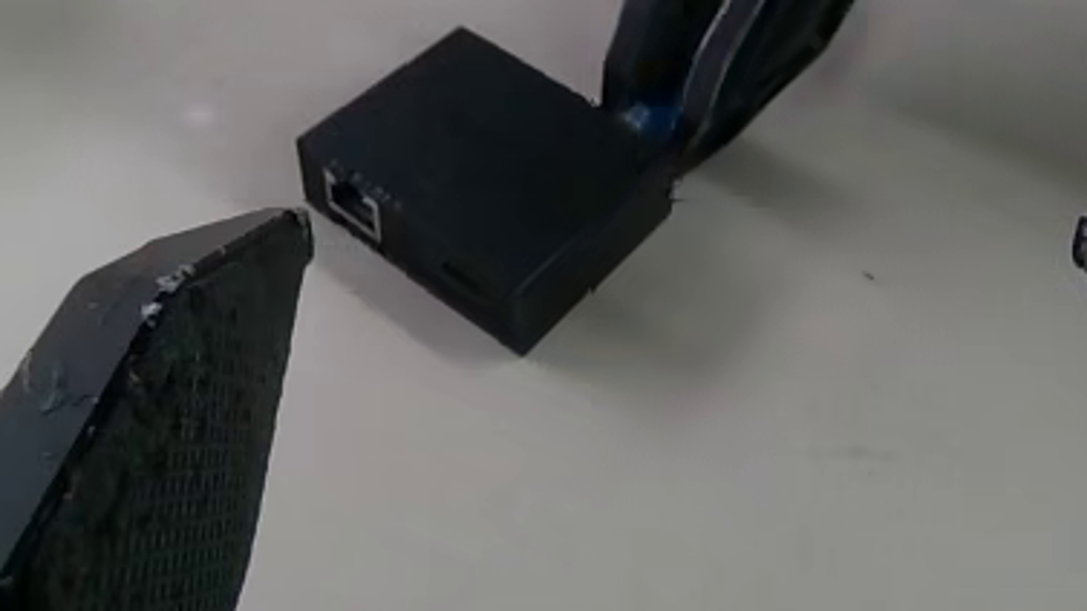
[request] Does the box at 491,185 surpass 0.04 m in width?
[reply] Yes
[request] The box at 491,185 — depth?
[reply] About 0.201 m
